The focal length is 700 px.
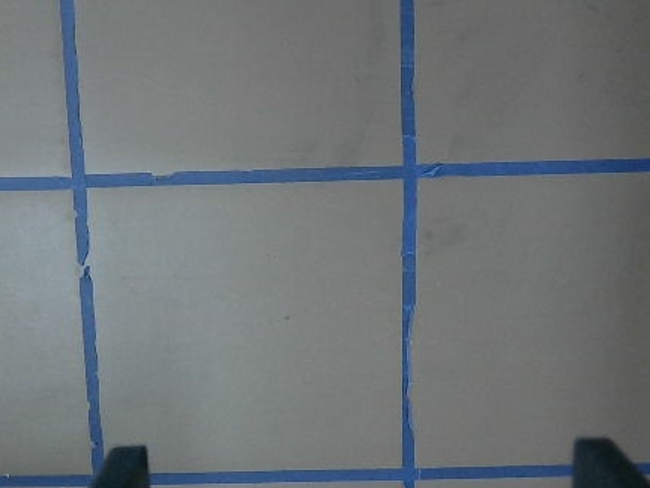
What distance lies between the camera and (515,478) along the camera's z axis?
1.833 ft

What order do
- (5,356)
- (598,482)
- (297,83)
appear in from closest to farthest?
(598,482)
(297,83)
(5,356)

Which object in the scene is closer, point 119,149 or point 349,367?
point 119,149

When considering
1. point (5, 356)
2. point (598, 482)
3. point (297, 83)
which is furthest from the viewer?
point (5, 356)

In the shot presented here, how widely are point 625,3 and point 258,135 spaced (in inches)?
10.88

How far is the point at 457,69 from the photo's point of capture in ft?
1.631

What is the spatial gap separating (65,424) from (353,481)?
0.752ft

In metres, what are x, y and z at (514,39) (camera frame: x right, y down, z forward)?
(0.135, -0.146, 0.494)

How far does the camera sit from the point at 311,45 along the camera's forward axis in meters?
0.492

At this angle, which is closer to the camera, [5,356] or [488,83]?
[488,83]

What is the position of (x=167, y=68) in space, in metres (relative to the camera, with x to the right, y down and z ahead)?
(-0.114, -0.127, 0.493)

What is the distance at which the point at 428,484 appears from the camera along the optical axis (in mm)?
558

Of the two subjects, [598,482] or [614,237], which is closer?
[598,482]

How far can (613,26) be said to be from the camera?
0.493 meters

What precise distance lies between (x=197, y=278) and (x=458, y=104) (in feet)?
0.759

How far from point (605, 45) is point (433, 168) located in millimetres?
149

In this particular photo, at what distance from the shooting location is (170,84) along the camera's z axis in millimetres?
496

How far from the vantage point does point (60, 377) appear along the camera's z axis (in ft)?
1.760

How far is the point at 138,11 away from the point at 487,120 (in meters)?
0.262

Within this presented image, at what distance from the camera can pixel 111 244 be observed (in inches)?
20.36

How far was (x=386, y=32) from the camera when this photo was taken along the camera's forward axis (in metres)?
0.491

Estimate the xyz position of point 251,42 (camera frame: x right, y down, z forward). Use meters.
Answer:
(-0.053, -0.144, 0.491)

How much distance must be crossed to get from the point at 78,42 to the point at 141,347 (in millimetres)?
231
